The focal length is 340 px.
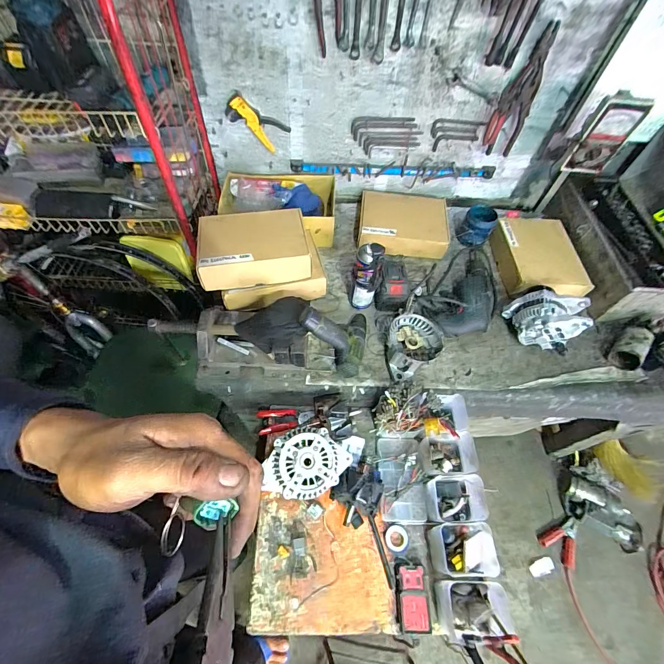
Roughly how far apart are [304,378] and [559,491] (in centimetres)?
113.5

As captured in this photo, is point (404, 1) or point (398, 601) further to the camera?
point (404, 1)

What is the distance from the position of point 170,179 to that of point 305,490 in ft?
2.633

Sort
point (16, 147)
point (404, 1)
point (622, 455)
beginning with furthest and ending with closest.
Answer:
1. point (622, 455)
2. point (16, 147)
3. point (404, 1)

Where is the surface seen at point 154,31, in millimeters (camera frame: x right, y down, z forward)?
(-426, -720, 810)

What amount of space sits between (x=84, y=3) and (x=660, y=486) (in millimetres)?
2200

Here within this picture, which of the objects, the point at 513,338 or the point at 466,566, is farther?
the point at 513,338

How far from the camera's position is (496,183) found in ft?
3.754

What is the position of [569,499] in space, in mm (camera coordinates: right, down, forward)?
(877, 616, 1244)

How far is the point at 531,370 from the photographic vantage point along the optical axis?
2.910 feet

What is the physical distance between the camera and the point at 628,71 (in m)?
0.890

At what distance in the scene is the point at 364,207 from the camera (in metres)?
1.135

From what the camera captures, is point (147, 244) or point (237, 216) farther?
point (147, 244)

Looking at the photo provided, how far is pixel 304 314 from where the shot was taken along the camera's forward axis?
0.773m

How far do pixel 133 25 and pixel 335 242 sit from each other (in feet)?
2.370

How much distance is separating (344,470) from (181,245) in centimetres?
85.5

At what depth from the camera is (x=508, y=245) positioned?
1046mm

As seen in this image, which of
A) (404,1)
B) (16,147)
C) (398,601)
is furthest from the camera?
(16,147)

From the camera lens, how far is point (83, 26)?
83.8 centimetres

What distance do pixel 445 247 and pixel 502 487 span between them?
94.8 centimetres

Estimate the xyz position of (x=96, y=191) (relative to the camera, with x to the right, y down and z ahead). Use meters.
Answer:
(-0.686, -0.410, 0.982)

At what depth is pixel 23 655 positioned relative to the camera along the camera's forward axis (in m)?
0.223

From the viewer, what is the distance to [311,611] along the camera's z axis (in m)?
0.661
